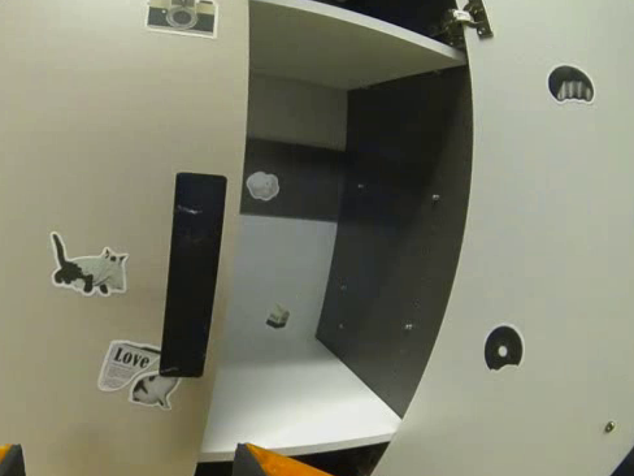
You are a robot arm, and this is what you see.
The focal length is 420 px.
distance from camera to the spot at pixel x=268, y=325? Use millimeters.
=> It's 629 millimeters away.
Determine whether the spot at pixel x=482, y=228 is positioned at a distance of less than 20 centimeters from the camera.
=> No.
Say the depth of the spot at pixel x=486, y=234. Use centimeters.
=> Approximately 39.2 centimeters.
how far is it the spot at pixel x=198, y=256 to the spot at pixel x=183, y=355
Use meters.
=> It comes to 0.075 meters.
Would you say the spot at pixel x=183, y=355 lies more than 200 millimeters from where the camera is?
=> Yes.
